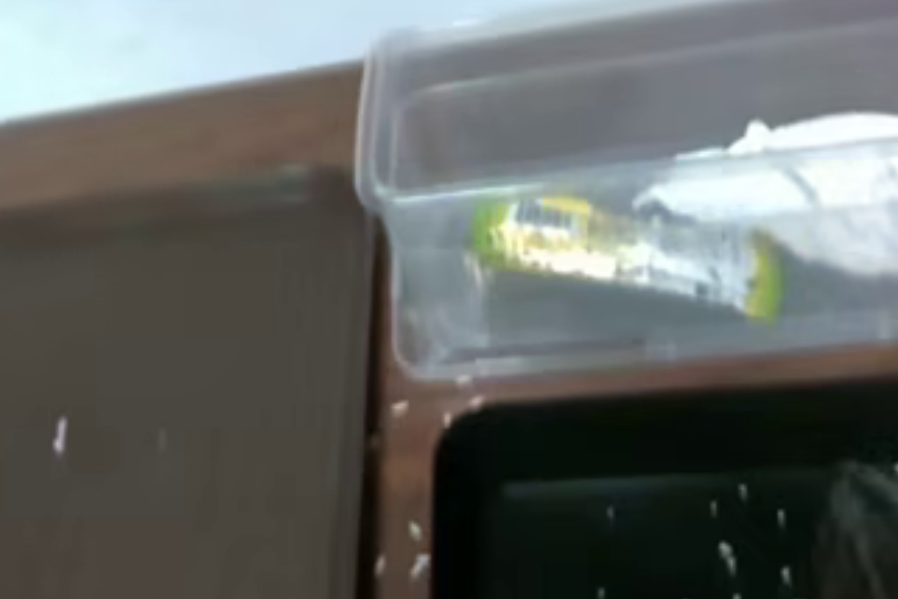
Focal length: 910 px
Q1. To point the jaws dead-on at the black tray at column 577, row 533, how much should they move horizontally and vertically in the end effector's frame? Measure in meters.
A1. right 0.081 meters, down 0.175 meters

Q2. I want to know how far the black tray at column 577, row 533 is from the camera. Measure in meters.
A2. approx. 0.333 meters

